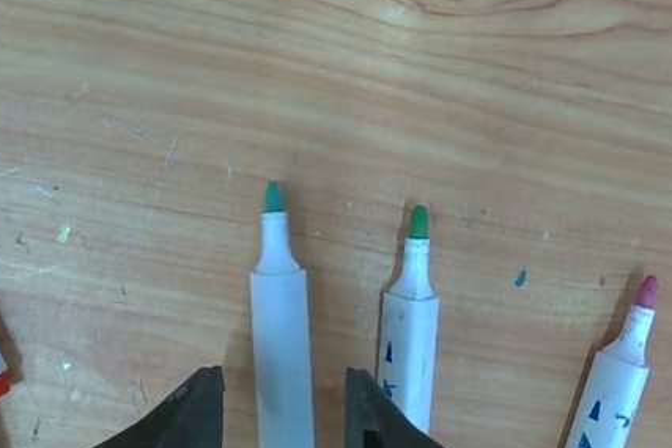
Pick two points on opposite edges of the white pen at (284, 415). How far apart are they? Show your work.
Physical size: about 1.3 cm
Edge pixels: (258, 417), (313, 414)
Apparent size = sqrt((313 - 258)^2 + (417 - 414)^2) = 55 px
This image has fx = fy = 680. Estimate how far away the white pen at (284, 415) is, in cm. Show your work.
Distance from the camera = focal length * physical size / apparent size = 680 * 1.3 / 55 = 16.1 cm
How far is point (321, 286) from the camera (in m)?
0.159
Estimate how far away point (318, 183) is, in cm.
15.5
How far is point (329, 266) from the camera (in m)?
0.158
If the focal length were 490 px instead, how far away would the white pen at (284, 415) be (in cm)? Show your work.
Distance from the camera = focal length * physical size / apparent size = 490 * 1.3 / 55 = 11.6 cm
